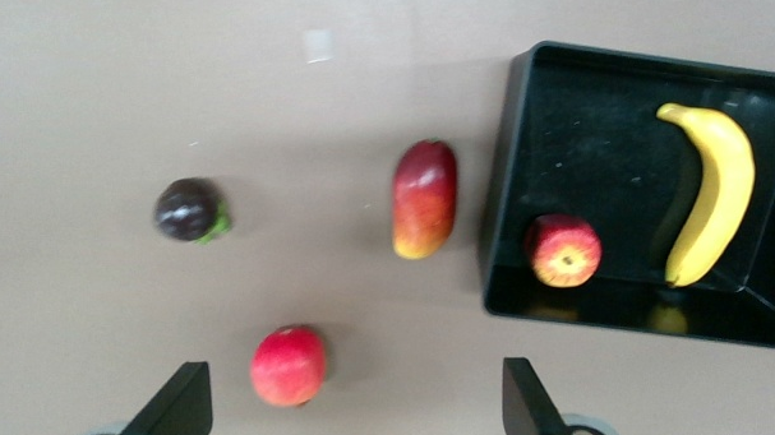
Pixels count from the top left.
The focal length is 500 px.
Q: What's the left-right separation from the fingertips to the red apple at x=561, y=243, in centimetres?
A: Best guess: 17 centimetres right.
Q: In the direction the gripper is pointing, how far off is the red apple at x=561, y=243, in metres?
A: The red apple at x=561, y=243 is 0.31 metres ahead.
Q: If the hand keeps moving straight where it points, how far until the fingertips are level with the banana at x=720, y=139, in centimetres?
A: Looks like 31 centimetres.
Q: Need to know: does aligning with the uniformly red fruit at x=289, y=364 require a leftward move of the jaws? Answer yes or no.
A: yes
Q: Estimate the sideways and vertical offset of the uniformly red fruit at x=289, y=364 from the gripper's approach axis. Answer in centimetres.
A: You'd move 9 centimetres left and 15 centimetres down.
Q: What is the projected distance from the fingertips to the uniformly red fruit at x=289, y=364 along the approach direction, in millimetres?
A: Still 327 millimetres.
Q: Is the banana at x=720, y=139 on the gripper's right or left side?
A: My answer: right.
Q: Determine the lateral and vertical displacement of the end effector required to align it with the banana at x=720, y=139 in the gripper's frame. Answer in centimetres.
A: The gripper should go 32 centimetres right and 8 centimetres up.
